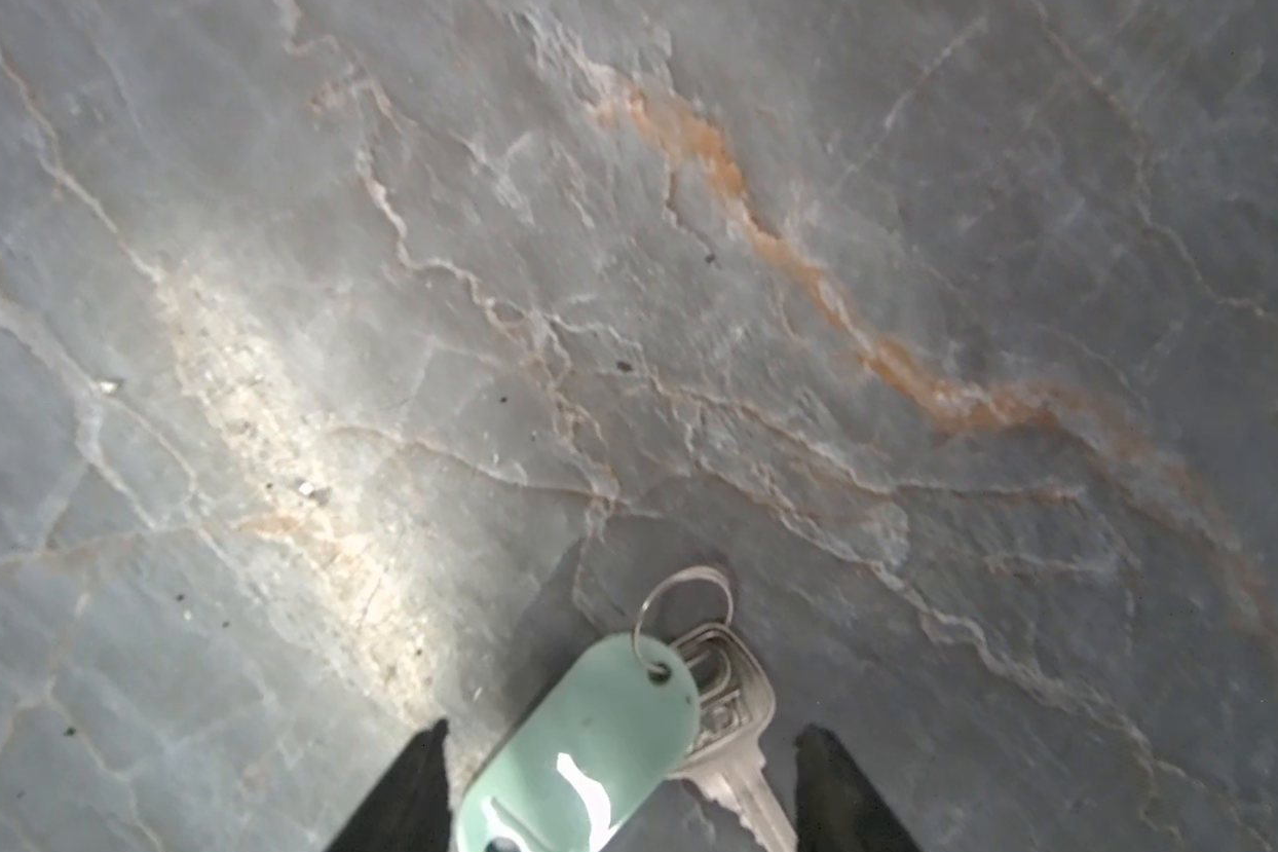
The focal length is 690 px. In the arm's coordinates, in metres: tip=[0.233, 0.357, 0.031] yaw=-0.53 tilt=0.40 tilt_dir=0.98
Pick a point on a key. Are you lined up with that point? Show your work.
Key: pixel (578, 782)
Where the gripper would land: (610, 715)
Offset right in the image ~ -0.005 m
Offset up in the image ~ -0.009 m
Image right, in the arm's axes = (cos(yaw), sin(yaw)) = (cos(-0.53), sin(-0.53)) = (0.863, -0.506)
Image up, in the arm's axes = (-sin(yaw), cos(yaw)) = (0.506, 0.863)
Move = offset right * image right + offset up * image up = -0.005 * (0.863, -0.506) + (-0.009) * (0.506, 0.863) = (-0.009, -0.005) m
Goal = tip + move = (0.233, 0.357) + (-0.009, -0.005) = (0.224, 0.352) m
Distance to move = sqrt((-0.009)**2 + (-0.005)**2) = 0.010 m
Lined up (within 0.02 m)? 0.010 < 0.02, so yes
